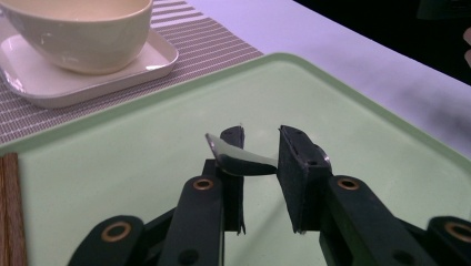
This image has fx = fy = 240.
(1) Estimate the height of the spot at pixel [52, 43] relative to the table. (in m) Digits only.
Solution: 0.047
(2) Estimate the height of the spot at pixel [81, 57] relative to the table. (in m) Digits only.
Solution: 0.034
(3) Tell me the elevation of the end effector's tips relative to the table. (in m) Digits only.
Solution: 0.075
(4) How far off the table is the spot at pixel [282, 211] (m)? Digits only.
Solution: 0.000
